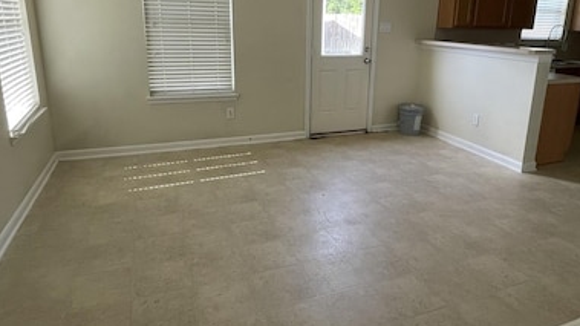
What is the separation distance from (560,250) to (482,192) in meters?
0.92

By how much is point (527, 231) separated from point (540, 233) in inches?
3.6

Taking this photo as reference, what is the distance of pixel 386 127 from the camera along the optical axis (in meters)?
5.36

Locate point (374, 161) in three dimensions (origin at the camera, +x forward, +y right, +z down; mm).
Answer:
(4229, 900, -29)

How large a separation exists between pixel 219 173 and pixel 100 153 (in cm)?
135

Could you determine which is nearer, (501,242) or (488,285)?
(488,285)

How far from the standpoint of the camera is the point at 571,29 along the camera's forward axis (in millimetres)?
5975

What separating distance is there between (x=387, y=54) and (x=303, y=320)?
3.83 m

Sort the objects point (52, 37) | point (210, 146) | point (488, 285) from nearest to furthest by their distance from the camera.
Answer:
point (488, 285), point (52, 37), point (210, 146)

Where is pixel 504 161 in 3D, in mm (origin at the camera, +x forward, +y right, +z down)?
(4096, 2249, -24)

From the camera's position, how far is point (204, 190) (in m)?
3.53

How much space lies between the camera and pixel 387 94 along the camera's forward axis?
5199 millimetres

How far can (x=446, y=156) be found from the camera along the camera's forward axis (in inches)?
172

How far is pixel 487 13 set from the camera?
192 inches

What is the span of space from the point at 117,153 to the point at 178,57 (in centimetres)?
118

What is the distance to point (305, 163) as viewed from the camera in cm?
418

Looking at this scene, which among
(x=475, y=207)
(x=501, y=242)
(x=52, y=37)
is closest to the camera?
(x=501, y=242)

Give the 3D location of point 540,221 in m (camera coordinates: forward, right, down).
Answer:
(2.99, 1.90, 0.43)

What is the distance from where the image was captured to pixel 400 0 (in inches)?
189

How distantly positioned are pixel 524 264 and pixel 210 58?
344cm

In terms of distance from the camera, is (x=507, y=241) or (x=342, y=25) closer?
(x=507, y=241)

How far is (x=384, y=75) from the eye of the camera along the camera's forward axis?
5.09m
